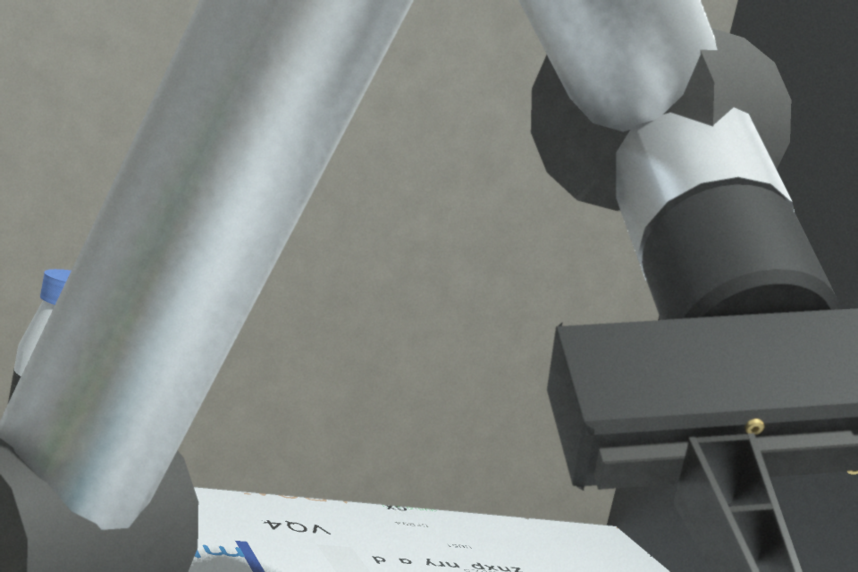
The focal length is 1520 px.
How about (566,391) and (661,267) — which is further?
(661,267)

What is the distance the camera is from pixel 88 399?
1.461 feet

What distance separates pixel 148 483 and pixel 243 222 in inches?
3.76

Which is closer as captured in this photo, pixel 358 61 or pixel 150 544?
pixel 358 61

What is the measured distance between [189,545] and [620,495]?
1.793ft

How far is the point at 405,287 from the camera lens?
10.938 ft

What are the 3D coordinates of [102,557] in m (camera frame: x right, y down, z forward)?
(-0.100, 0.083, 0.467)

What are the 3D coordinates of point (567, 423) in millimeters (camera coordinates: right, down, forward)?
(39, 39, 432)

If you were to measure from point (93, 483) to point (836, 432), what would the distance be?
8.56 inches

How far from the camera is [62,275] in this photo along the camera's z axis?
0.773 metres

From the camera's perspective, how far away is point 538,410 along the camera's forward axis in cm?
352.7

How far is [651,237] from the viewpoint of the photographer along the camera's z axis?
18.94 inches

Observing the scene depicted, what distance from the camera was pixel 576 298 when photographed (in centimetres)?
349.2

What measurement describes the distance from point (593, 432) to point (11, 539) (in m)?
0.173

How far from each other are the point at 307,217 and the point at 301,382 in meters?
0.365

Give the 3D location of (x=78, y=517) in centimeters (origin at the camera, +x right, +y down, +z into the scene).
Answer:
(-10.6, 7.0, 46.0)

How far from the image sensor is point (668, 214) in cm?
47.7

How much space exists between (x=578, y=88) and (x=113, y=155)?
2.636 m

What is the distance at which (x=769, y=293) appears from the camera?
17.60 inches

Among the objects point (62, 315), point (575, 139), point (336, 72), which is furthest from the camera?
point (575, 139)

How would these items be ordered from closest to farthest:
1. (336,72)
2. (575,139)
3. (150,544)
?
(336,72)
(150,544)
(575,139)

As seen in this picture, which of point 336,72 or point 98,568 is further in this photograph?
point 98,568

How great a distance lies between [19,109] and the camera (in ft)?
9.698
